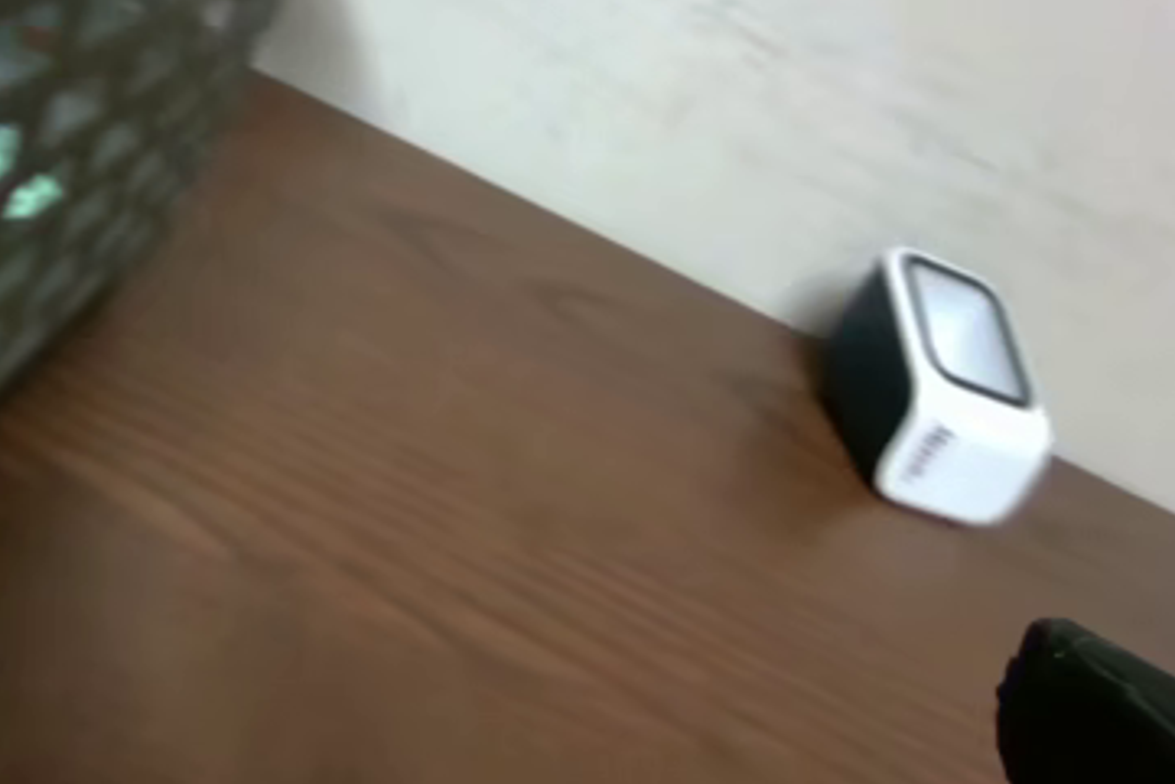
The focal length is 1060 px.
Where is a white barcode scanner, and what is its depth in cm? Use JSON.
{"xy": [922, 375], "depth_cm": 50.4}
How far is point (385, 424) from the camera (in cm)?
39.9
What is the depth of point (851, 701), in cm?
38.9
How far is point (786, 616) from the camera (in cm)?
41.3
